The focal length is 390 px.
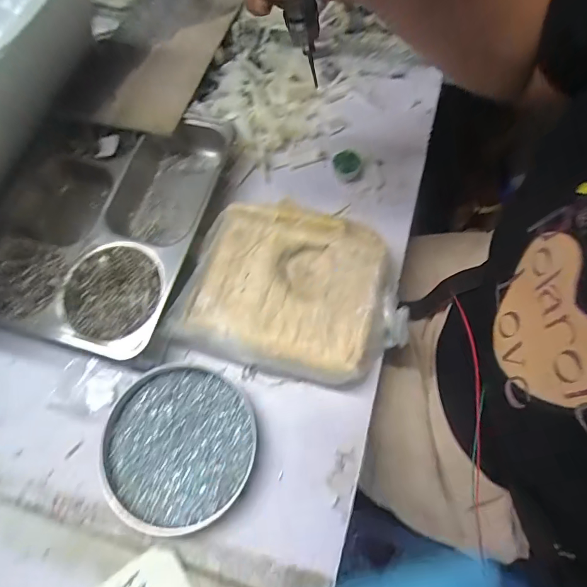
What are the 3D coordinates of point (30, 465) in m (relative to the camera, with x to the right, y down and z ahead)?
(-0.247, 0.162, 0.370)

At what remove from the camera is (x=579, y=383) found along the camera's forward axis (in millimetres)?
208

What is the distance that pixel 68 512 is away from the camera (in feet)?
1.16

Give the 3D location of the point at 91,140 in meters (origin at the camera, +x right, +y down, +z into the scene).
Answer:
(-0.240, -0.182, 0.470)

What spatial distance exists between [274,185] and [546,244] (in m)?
0.31

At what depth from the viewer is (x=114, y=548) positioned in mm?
339

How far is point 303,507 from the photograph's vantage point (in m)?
0.35

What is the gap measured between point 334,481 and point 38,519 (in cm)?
26.5

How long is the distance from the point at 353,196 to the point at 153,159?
10.07 inches

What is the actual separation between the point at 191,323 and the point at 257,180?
7.65 inches

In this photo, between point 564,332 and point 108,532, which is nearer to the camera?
point 564,332

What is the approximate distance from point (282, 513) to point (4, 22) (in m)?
0.49

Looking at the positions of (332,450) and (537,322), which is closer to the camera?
(537,322)

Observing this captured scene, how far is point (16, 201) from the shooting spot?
0.44m

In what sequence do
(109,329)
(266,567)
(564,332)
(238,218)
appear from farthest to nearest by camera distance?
(238,218) > (109,329) > (266,567) > (564,332)

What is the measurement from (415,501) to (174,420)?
25.8 centimetres

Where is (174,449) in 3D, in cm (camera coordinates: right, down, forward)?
(-10.9, 14.3, 36.2)

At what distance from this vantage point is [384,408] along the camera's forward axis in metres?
0.41

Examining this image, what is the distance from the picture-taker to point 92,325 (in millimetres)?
375

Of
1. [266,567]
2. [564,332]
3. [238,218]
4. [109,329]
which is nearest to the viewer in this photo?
[564,332]

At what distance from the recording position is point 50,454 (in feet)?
1.23

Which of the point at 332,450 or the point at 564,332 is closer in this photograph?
the point at 564,332

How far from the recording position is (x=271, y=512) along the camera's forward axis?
348 mm
